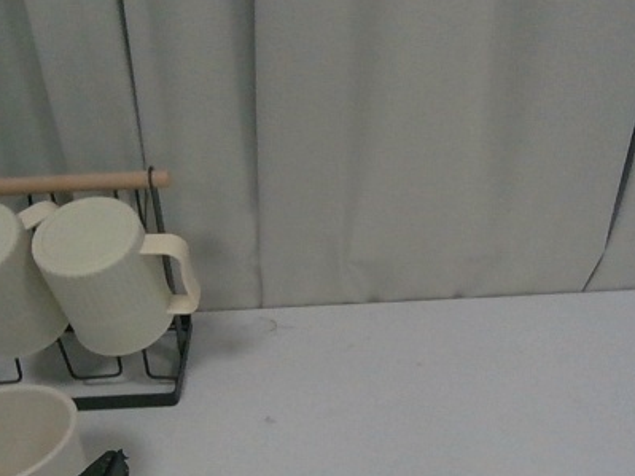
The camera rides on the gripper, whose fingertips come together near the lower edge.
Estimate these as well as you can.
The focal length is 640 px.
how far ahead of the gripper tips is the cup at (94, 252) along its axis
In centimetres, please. ~30.8 centimetres.
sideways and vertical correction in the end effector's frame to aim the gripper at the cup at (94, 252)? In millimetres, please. Left: 152 millimetres, down: 107 millimetres.
